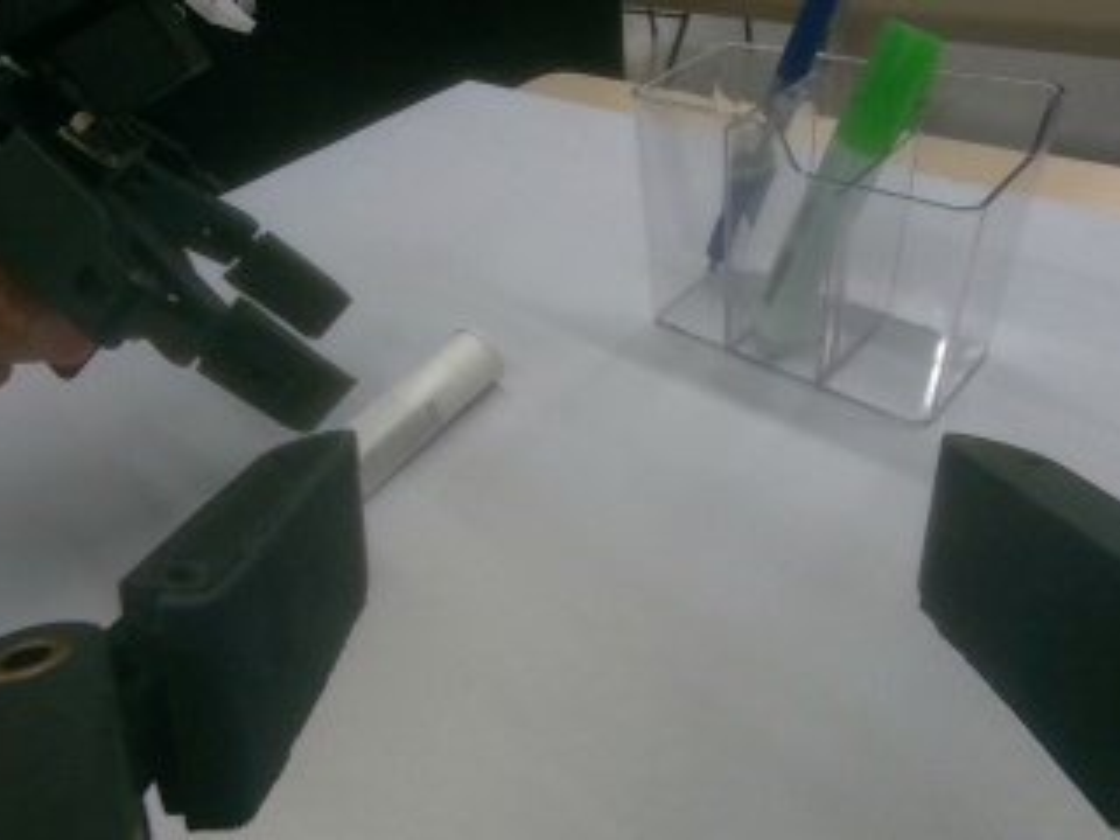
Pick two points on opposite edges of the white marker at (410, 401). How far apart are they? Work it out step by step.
True size ≈ 2.4 cm
Opposite edges: (395, 385), (437, 431)
Size in the image = √((437 - 395)² + (431 - 385)²) = 62 px
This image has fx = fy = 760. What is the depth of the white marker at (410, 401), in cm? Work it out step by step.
Depth = focal length × true size / size in the image = 760 × 2.4 / 62 = 29.4 cm
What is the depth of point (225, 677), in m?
0.064
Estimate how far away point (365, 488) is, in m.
0.279
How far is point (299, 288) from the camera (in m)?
0.293
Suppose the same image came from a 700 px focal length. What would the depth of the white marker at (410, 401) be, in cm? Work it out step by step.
Depth = focal length × true size / size in the image = 700 × 2.4 / 62 = 27.1 cm
